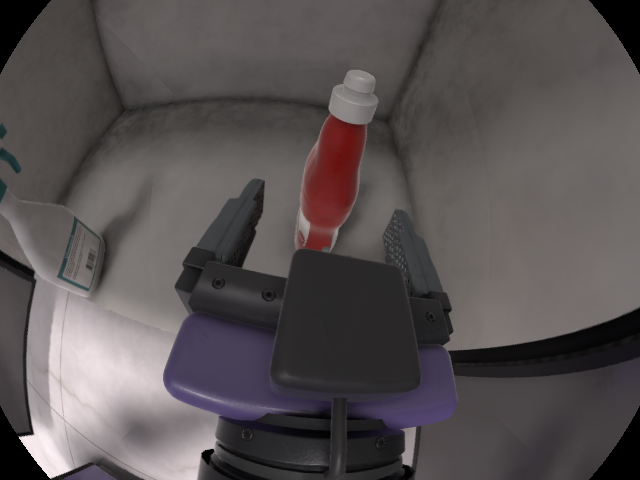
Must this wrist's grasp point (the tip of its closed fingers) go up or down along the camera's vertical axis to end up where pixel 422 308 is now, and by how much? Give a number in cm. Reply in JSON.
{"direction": "down", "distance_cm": 4.9}

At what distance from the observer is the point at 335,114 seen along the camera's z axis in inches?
4.78

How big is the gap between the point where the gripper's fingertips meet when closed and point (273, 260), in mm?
148

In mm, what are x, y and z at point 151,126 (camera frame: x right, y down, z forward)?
(-409, -275, 364)

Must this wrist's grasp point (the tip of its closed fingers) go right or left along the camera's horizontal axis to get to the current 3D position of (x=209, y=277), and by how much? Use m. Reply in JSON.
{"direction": "left", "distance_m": 0.044}

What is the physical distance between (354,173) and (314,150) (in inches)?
1.59

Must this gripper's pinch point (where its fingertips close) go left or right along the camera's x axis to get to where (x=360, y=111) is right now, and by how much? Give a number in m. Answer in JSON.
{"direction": "right", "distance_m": 0.018}

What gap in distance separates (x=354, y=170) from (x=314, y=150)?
40 mm

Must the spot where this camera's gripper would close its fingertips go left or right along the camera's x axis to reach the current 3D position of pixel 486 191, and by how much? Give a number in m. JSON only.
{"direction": "right", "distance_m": 0.177}

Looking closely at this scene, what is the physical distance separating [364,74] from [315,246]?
0.18 m

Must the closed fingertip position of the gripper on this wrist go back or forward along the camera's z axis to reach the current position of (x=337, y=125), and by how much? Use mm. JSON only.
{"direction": "back", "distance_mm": 28}

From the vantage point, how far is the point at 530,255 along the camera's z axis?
0.409 ft

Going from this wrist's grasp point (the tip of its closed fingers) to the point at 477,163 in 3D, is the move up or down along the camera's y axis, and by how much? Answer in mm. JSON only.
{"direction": "up", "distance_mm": 68}

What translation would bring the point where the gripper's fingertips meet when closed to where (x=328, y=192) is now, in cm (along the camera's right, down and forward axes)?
(0.0, -1.3, 0.4)

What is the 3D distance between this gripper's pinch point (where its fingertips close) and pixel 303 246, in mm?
96

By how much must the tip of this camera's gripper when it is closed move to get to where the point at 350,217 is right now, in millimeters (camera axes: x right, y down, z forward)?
(40, -12, 171)

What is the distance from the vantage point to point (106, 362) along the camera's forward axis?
0.23 m

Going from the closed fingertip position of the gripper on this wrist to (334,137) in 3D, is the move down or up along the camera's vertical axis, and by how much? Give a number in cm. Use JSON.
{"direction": "up", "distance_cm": 4.6}

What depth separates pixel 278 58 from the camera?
346 mm

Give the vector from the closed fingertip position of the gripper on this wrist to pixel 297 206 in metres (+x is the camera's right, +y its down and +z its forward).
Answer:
(-0.040, -0.028, 0.164)
